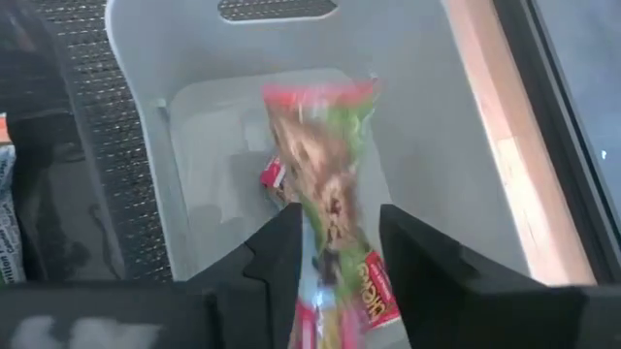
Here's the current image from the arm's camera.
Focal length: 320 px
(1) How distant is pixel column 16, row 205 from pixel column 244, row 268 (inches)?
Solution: about 5.8 inches
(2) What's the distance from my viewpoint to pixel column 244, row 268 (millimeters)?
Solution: about 64 millimeters
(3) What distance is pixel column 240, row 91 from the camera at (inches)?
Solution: about 7.2 inches
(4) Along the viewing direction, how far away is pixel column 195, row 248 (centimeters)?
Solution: about 16.0 centimeters
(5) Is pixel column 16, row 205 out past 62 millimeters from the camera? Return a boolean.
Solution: true
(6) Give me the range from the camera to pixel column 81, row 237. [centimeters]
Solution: about 14.9 centimeters
